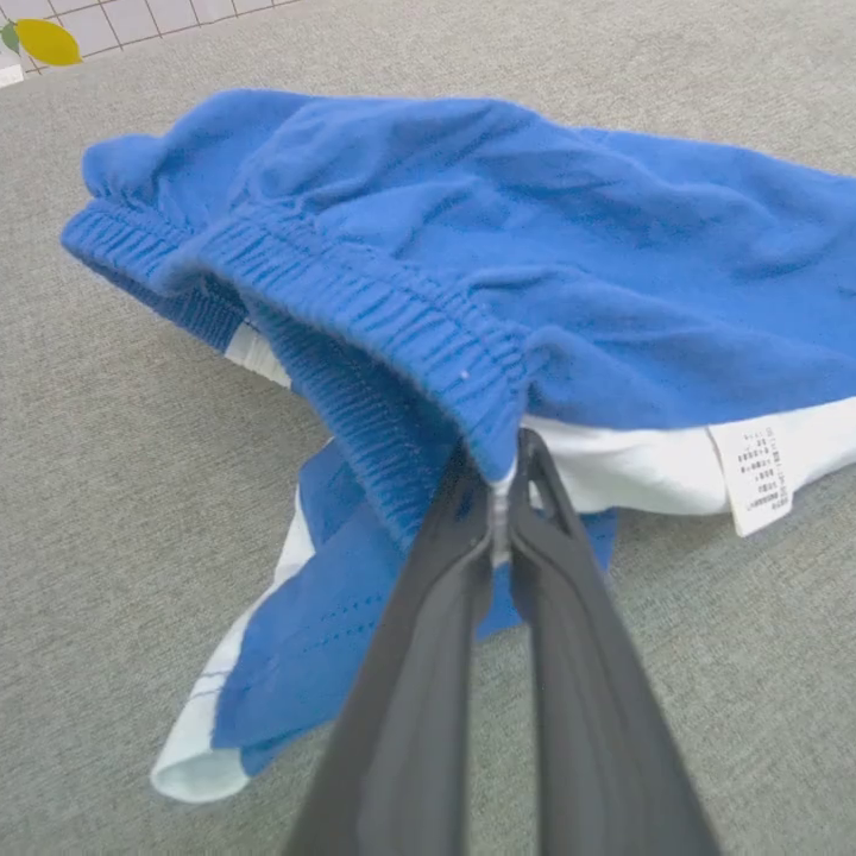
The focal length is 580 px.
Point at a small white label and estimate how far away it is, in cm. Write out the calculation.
Location: (746, 441)
Edges: (740, 422), (768, 524)
Apparent span = sqrt((768 - 740)^2 + (524 - 422)^2) = 106 px
Actual span ≈ 2.6 cm
Distance from the camera = focal length * actual span / apparent span = 580 * 2.6 / 106 = 14.2 cm
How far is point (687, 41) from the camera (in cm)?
30.8
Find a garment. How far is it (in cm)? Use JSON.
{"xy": [841, 295], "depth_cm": 20.4}
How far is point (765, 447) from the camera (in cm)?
14.8
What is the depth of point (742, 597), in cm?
17.6
